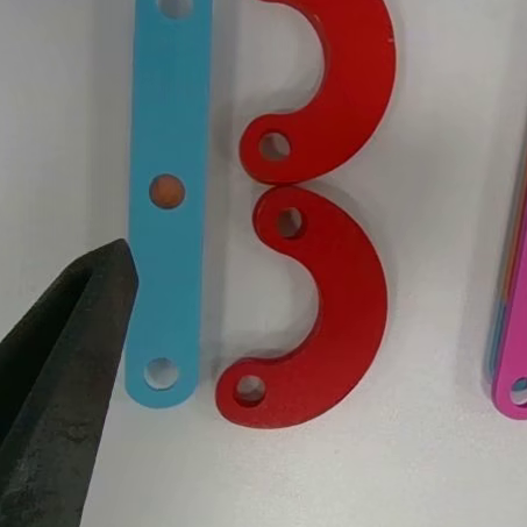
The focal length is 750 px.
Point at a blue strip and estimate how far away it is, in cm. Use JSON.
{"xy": [172, 37], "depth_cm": 19.9}
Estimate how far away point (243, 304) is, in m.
0.224
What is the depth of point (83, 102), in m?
0.207
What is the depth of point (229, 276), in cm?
22.2
